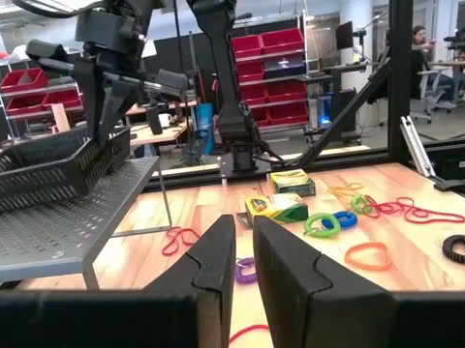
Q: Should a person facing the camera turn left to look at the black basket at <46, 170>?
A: no
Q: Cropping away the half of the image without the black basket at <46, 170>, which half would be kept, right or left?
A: left
